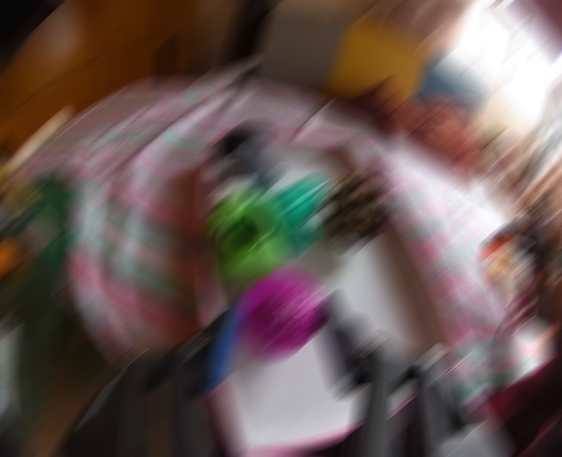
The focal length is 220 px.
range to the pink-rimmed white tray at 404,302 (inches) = 6.8
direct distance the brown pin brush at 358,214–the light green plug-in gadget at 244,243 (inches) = 3.7
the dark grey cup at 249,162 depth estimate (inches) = 7.3
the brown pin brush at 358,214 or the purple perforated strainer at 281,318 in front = purple perforated strainer
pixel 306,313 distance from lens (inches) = 4.3
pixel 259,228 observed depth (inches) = 5.9
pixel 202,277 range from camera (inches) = 6.4
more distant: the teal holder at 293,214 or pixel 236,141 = pixel 236,141
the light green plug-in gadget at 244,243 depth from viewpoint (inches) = 5.8
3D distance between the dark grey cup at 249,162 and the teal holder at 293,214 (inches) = 2.8
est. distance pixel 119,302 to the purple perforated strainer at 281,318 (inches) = 5.5
